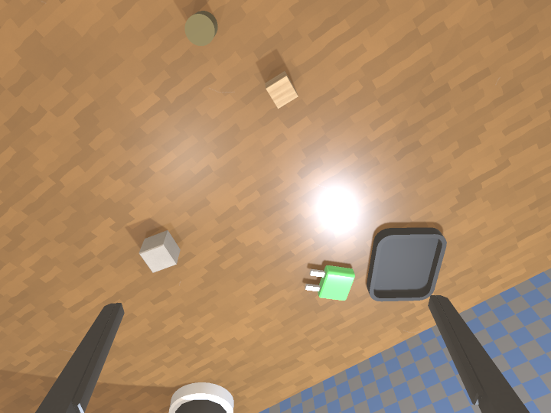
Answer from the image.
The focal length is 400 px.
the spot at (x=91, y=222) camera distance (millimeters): 423
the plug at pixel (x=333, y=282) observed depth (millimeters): 460
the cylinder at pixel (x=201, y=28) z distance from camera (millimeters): 306
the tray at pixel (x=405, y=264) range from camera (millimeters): 468
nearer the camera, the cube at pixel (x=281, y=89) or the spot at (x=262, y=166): cube at pixel (x=281, y=89)
